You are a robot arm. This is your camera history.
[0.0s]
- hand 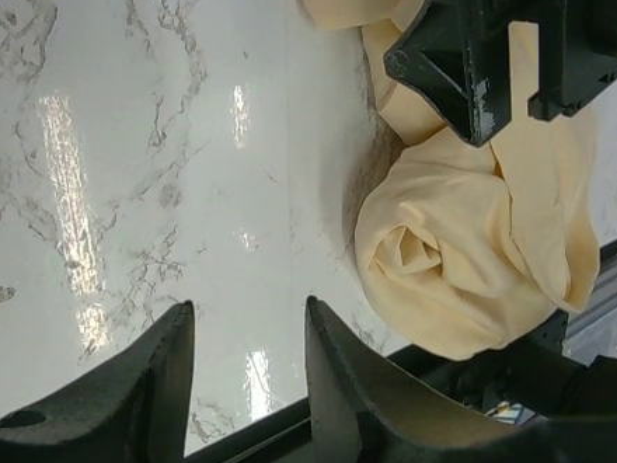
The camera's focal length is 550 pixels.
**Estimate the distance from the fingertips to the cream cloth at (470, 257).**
roughly 253 mm

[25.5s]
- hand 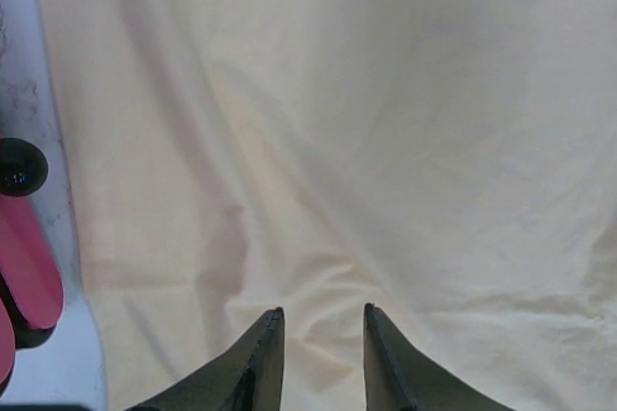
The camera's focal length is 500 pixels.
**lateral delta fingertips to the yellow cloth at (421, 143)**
61 mm right

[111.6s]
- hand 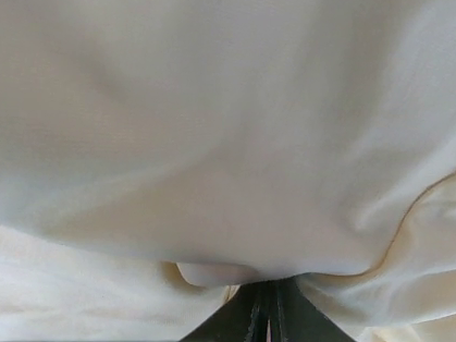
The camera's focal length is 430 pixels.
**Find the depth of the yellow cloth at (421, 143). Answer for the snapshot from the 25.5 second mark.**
roughly 310 mm

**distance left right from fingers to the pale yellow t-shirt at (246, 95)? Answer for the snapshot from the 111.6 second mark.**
5 mm left

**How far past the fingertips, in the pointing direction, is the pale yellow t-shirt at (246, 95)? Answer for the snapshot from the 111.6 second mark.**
roughly 5 mm

